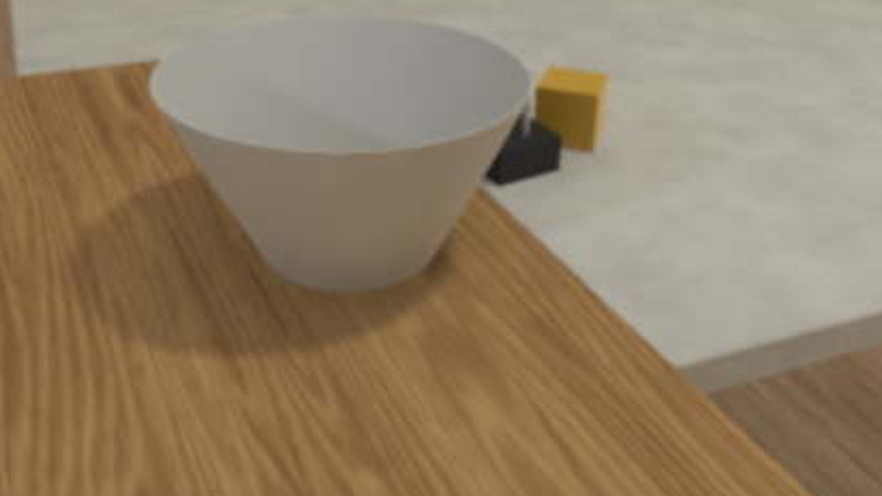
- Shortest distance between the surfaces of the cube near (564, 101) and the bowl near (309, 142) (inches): 4.5
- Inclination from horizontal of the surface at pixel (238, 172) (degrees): 66
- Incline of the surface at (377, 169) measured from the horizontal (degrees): 67
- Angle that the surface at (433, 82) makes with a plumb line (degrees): 25
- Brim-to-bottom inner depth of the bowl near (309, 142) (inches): 4.2
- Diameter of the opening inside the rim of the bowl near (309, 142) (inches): 8.0
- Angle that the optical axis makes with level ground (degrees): 31
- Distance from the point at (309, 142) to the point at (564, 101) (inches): 7.7
